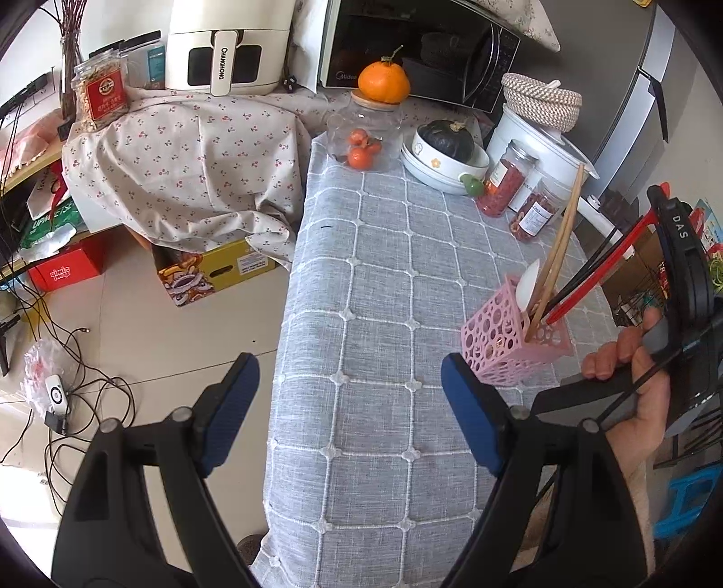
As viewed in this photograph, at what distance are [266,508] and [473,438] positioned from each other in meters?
0.21

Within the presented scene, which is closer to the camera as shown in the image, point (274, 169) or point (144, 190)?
point (144, 190)

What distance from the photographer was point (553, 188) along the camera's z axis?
0.35 metres

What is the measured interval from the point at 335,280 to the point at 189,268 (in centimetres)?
36.8

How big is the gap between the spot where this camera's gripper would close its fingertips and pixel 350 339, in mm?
142

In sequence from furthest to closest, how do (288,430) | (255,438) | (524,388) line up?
(255,438) > (524,388) > (288,430)

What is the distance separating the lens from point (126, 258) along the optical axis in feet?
1.99

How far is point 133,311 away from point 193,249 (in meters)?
0.25

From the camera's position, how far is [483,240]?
40.3cm

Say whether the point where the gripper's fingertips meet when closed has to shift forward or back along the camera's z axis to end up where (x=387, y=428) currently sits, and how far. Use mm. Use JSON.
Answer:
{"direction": "forward", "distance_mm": 93}

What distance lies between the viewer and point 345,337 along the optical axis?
27.1cm

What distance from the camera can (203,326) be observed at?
1.834 feet

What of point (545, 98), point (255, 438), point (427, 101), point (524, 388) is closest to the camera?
point (524, 388)

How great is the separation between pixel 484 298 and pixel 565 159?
1.001 feet

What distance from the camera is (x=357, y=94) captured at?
362mm

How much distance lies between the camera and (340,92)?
45.0 centimetres

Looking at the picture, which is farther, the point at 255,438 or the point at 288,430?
the point at 255,438

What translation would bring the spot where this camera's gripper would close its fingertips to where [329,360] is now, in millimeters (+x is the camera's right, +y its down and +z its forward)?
(-19, 36, 123)

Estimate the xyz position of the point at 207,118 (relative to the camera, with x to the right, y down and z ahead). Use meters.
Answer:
(-0.236, -0.277, 0.359)

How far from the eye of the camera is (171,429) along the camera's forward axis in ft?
0.20

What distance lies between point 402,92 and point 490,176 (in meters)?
0.21

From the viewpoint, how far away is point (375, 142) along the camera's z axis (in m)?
0.47

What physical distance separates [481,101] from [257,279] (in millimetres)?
701

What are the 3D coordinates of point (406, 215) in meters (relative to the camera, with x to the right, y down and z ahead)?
(0.084, -0.102, 0.397)

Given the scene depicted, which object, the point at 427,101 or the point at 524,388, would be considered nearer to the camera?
the point at 524,388

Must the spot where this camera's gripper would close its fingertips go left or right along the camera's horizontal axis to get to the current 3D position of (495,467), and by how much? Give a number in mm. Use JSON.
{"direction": "right", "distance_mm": 42}

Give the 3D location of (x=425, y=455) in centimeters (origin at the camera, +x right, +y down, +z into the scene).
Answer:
(7.0, 15.5, 21.1)
